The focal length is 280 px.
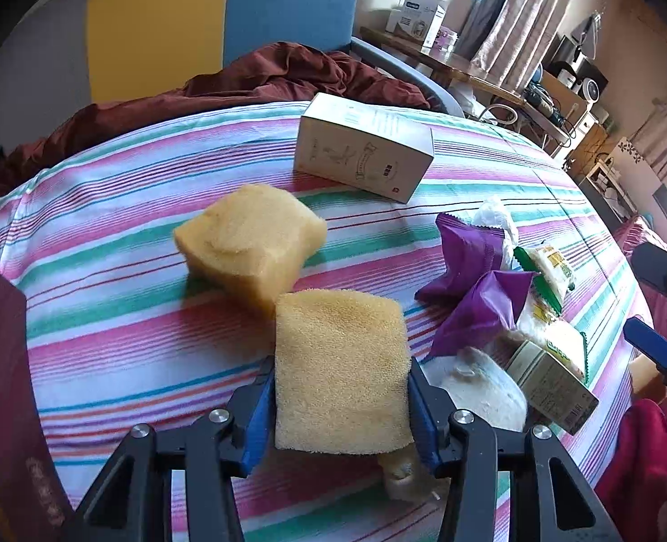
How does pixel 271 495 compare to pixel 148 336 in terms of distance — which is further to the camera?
pixel 148 336

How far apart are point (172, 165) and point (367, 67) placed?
47.4 centimetres

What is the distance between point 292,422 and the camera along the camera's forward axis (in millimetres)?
88

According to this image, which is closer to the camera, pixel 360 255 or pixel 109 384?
pixel 109 384

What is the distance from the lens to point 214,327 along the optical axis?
0.431 ft

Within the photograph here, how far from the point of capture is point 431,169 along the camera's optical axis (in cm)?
25.4

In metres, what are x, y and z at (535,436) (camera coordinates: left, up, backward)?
(-0.059, -0.047, -0.053)

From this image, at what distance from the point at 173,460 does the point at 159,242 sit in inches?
5.30

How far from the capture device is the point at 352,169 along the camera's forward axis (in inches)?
7.81

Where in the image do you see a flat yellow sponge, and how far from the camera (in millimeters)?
[340, 371], 97 millimeters

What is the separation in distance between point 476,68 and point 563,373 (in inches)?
51.12

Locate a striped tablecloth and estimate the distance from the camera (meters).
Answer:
(116, 227), 0.148 meters

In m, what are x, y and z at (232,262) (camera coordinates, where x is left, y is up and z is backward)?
(0.045, 0.004, -0.118)

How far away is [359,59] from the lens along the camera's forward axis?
2.085 ft

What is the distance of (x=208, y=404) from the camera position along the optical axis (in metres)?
0.110

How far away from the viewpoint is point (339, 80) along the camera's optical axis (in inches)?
17.02

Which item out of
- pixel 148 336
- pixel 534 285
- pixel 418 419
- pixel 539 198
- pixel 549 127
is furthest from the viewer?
pixel 549 127

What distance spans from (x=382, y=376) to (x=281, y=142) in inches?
8.29

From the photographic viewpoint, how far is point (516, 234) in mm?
184
